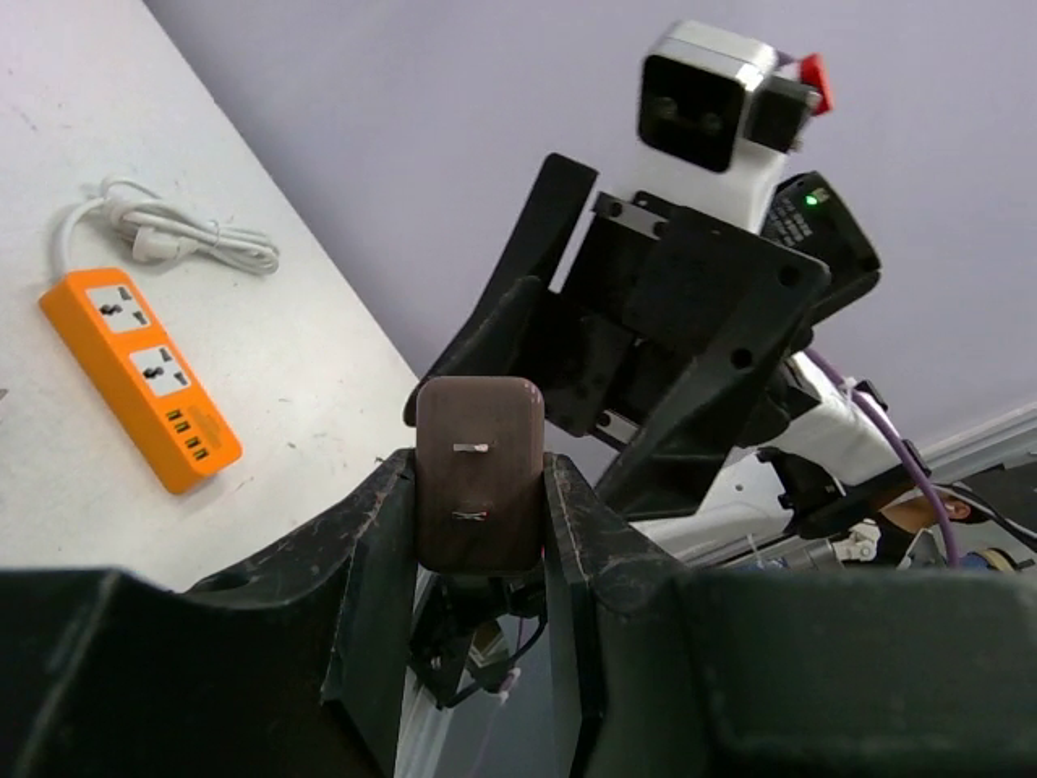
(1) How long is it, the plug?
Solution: 4 cm
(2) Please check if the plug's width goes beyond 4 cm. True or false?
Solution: false
